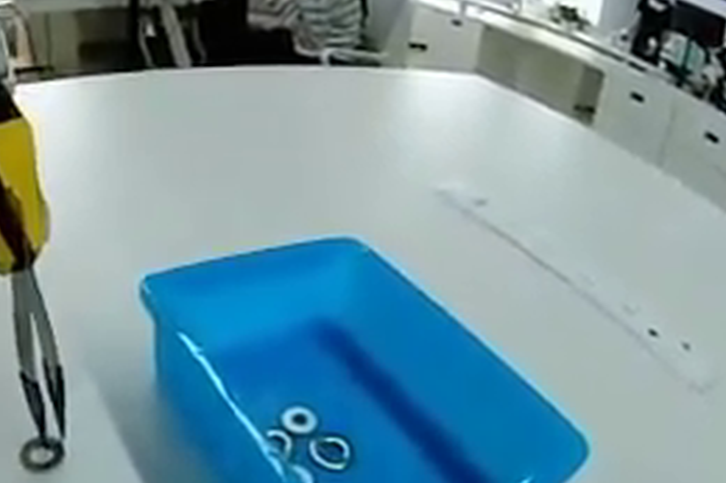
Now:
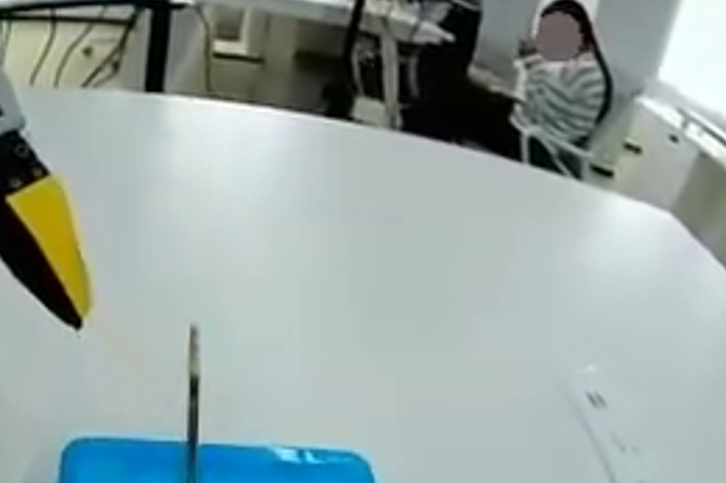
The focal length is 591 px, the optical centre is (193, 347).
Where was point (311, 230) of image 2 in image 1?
[197, 145]
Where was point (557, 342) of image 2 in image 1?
[427, 173]
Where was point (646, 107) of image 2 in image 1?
[422, 3]
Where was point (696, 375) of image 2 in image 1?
[548, 175]
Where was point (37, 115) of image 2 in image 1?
out of view
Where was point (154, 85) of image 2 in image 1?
out of view
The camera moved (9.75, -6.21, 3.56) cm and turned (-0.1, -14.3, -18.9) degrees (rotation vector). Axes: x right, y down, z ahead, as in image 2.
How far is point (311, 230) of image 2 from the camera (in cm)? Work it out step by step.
In image 1: (197, 145)
Lens distortion: too large to triangulate
Estimated depth: about 47.3 cm
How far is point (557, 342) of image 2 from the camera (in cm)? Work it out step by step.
In image 1: (427, 173)
Lens distortion: too large to triangulate
Estimated depth: about 41.2 cm
